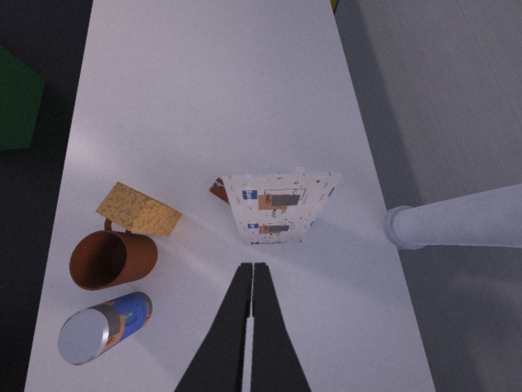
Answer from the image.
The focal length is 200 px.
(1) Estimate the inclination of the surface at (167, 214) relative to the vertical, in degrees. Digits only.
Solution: 0
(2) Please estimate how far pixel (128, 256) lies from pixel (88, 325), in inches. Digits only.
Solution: 3.7
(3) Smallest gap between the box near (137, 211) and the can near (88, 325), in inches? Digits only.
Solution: 4.4
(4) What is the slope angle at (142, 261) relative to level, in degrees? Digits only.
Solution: 90
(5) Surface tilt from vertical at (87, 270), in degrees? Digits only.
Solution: 0
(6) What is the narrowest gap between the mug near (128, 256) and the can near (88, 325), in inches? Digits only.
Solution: 0.8
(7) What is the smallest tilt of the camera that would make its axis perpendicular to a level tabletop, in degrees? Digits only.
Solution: 15
